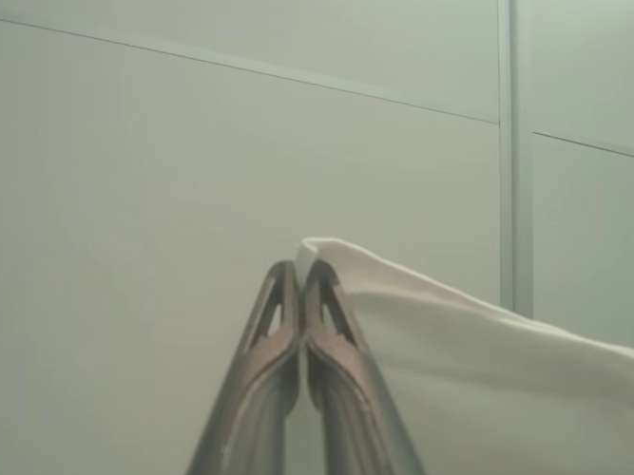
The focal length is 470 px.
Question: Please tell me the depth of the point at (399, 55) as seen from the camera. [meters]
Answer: 0.550 m

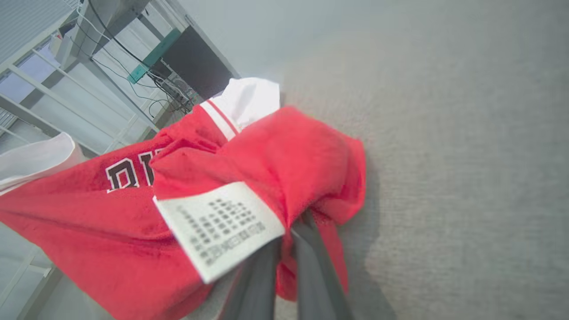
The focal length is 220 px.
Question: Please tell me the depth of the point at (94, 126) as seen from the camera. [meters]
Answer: 1.992 m

